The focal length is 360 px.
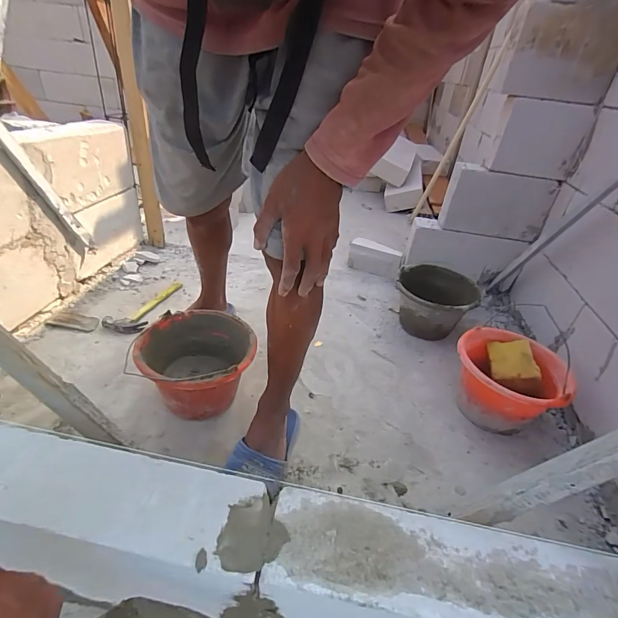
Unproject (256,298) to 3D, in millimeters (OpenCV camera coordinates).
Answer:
(-171, -35, 1183)

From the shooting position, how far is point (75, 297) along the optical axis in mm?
1041

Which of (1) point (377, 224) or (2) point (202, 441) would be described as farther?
(1) point (377, 224)

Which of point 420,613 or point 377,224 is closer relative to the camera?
point 420,613

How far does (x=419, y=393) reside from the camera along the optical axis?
2.953ft

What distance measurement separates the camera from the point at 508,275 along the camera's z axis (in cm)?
124.8

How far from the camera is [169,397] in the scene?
72.9 centimetres

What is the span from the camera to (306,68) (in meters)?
0.400

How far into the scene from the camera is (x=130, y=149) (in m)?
1.185

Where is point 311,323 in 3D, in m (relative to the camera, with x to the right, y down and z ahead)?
(0.005, 0.025, 0.605)

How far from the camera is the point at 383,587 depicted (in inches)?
14.23

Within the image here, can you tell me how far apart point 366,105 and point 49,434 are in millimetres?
552

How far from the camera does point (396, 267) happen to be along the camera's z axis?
52.73 inches

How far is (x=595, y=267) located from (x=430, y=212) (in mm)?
1099

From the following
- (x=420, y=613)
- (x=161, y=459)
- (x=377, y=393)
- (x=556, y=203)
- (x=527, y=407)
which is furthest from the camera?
(x=556, y=203)

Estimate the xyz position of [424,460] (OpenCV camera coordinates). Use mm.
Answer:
(240, 313, 751)

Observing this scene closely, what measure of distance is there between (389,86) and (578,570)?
540 millimetres

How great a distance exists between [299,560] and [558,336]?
0.895 meters

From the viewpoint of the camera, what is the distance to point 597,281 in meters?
0.851

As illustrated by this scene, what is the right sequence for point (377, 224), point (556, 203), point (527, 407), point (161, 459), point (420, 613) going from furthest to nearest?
point (377, 224) > point (556, 203) > point (527, 407) > point (161, 459) > point (420, 613)

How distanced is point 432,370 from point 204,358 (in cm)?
59.2

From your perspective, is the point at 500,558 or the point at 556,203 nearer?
the point at 500,558

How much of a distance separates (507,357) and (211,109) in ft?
2.595
